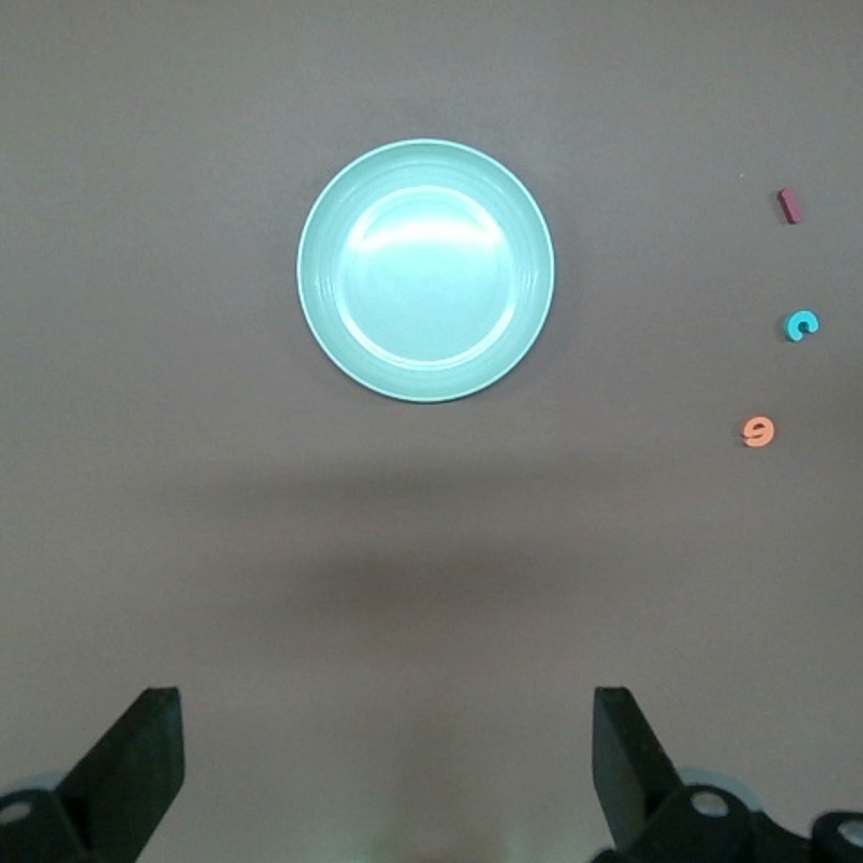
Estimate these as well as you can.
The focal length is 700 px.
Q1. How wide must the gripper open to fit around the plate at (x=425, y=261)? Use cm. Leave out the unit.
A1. 19.6

